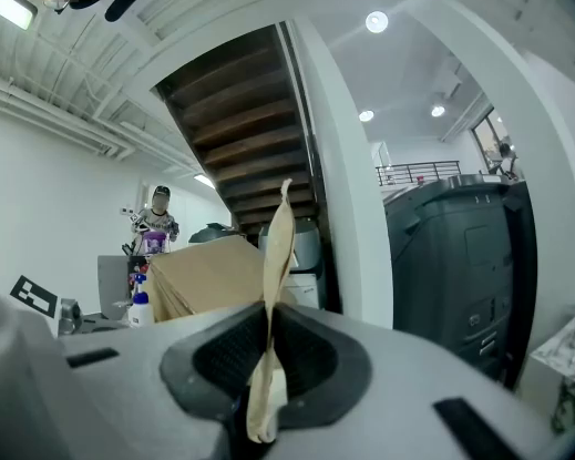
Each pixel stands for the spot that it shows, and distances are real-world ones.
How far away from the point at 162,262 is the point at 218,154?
1.740 meters

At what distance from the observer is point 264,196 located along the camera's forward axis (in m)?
2.256

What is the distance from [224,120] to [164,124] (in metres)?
0.785

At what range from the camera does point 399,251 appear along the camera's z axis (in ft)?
1.976

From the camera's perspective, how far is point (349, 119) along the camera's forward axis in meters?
0.502

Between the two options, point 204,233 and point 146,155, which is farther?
point 146,155

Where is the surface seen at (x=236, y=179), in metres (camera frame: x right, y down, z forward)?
(-0.636, -0.639, 1.971)

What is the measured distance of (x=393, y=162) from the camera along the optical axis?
18.493 feet

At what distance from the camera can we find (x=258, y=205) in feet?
7.442

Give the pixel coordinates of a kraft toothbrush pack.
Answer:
(277, 245)

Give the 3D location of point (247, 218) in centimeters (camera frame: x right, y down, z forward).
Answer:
(-61.2, -16.8, 250.5)

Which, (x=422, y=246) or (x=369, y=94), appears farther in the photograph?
(x=369, y=94)

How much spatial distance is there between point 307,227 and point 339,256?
1.118 ft

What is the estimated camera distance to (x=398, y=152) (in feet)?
18.167

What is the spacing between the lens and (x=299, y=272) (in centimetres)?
123.7

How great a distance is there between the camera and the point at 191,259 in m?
0.402

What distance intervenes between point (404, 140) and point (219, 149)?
7.052 m

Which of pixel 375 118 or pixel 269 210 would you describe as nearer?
pixel 269 210
